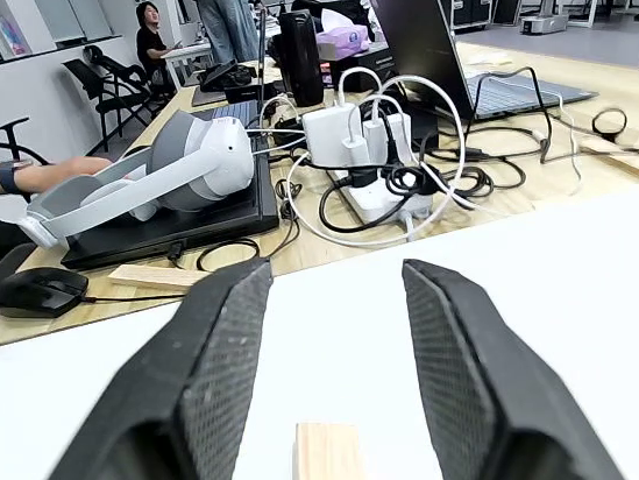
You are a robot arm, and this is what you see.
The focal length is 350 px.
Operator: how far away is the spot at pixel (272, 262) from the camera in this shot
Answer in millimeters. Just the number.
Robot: 386
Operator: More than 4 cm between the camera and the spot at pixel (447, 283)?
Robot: Yep
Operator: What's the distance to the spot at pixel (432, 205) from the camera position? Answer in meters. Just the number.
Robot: 0.40
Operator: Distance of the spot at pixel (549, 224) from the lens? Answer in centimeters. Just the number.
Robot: 34
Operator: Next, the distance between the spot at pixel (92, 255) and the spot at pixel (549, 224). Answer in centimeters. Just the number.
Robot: 50
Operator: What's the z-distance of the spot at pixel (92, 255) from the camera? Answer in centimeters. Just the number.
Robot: 42
